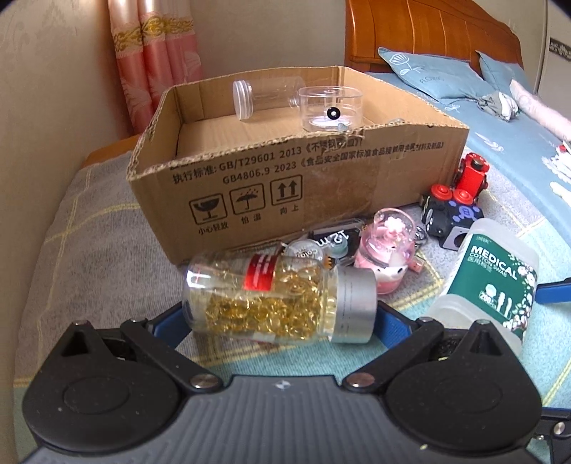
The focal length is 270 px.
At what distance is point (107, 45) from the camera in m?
0.392

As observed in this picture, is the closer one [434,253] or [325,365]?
[325,365]

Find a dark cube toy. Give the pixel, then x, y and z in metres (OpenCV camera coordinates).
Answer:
(450,218), at (0.124, -0.016, 0.169)

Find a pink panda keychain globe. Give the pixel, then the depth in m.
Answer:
(389, 250), 0.136 m

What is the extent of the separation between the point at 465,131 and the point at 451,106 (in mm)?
882

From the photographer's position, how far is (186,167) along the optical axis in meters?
0.127

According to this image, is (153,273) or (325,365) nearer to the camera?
(325,365)

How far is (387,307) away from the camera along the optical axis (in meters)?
0.122

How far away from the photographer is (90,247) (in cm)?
19.1

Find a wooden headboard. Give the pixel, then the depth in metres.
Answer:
(428, 36), 0.955 metres

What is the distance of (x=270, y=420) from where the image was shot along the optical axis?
0.154ft

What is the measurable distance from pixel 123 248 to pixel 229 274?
124mm

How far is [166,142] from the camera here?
0.722 ft

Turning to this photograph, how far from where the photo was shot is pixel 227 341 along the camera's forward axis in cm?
14.3

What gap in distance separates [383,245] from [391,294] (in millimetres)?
43

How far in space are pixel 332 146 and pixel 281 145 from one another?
1.25 inches

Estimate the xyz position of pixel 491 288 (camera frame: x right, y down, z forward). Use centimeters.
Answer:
(11.3, 2.6, 10.9)

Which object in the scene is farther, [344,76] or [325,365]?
[344,76]

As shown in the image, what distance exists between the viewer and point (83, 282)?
0.167 meters

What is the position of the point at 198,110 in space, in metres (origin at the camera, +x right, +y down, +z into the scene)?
(-0.115, -0.176, 0.320)

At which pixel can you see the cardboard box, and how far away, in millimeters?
(303,178), 158 millimeters
